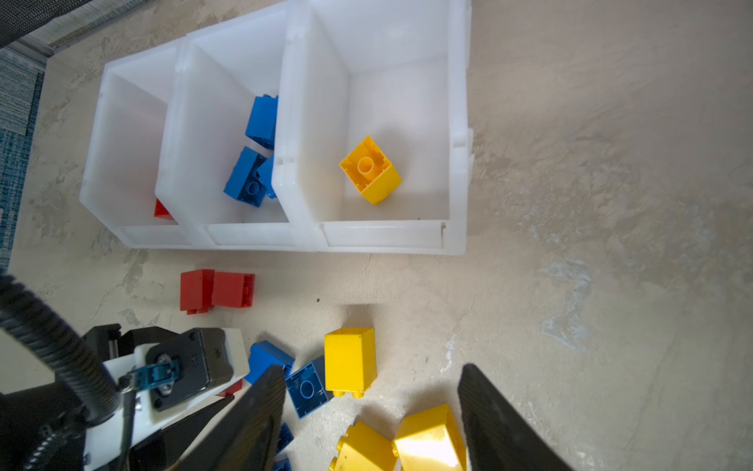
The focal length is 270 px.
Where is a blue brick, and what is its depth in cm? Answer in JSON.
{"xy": [262, 120], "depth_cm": 25.6}
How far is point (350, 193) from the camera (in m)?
0.251
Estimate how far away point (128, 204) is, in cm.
29.2
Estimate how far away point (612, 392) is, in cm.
17.4
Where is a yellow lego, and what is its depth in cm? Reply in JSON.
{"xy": [367, 167], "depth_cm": 21.3}
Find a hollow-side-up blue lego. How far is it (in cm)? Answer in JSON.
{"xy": [310, 396], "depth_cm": 21.9}
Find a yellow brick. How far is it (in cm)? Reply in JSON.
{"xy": [427, 444], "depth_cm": 17.7}
